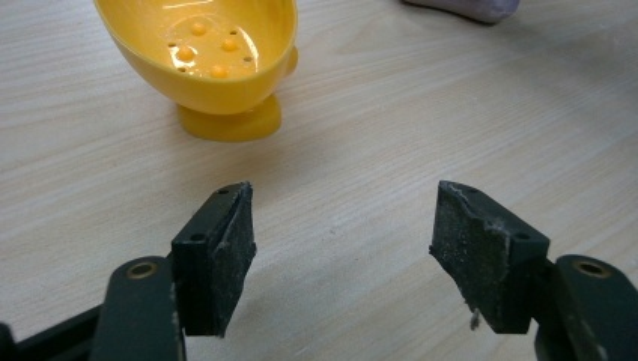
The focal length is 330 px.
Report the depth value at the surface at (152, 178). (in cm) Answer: About 14.4 centimeters
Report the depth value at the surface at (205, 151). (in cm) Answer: About 15.5 centimeters
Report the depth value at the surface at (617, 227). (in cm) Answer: About 15.9 centimeters
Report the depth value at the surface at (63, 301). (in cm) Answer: About 11.3 centimeters
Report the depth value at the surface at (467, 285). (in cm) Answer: About 8.3 centimeters
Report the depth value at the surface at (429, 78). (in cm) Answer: About 20.6 centimeters
